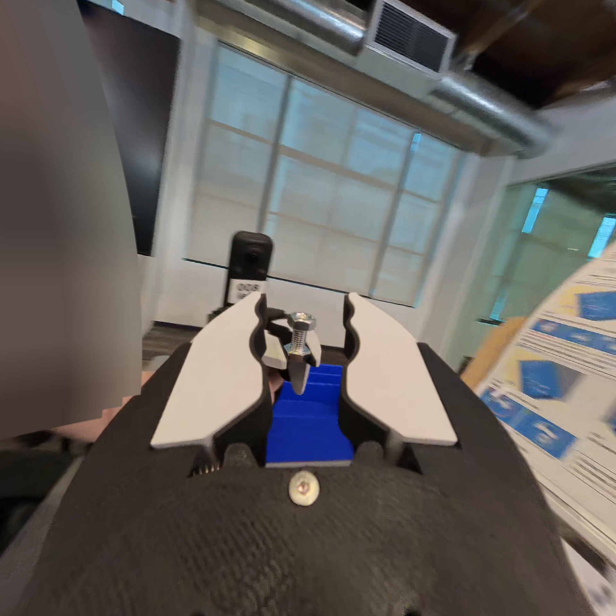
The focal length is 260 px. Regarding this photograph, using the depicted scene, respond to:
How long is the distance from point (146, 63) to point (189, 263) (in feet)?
5.915

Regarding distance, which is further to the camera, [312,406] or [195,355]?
[312,406]

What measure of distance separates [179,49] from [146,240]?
2.765 feet

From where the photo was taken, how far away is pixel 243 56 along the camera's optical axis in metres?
2.470

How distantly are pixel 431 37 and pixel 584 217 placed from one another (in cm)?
382.6

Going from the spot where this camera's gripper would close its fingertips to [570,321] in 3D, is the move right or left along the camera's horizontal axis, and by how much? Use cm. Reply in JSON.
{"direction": "right", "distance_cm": 40.5}

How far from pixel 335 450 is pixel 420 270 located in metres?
3.426

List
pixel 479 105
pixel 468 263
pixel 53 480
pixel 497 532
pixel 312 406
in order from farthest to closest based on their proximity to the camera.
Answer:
pixel 468 263 → pixel 479 105 → pixel 312 406 → pixel 53 480 → pixel 497 532

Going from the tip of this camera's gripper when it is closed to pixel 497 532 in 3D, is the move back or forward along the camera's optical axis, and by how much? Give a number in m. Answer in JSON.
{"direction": "back", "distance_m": 0.099}

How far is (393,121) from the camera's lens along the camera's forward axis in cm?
294.4

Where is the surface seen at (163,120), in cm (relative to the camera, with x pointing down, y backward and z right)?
(-85.4, -117.6, -65.8)

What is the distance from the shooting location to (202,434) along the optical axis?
0.064m

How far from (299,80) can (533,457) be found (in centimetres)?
341.5

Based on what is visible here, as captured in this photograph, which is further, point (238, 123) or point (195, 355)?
point (238, 123)

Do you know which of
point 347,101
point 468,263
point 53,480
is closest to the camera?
point 53,480

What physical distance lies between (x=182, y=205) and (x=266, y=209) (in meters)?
0.847

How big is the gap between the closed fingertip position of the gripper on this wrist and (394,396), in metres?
0.083

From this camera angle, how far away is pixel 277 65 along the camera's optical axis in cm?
249.9

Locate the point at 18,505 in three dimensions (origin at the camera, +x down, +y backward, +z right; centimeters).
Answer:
(31.9, -41.7, -46.8)

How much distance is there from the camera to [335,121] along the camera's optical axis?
280.0cm

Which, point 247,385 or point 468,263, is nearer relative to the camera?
point 247,385

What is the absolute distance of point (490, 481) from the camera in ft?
0.180

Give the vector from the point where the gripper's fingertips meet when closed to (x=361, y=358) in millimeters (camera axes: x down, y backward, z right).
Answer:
(23, 59, 19)

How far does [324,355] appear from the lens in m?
3.074

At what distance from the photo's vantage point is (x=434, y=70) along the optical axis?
200.9 centimetres

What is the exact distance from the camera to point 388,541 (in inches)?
1.71

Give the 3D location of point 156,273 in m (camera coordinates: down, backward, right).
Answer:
(-0.341, -2.556, -1.499)
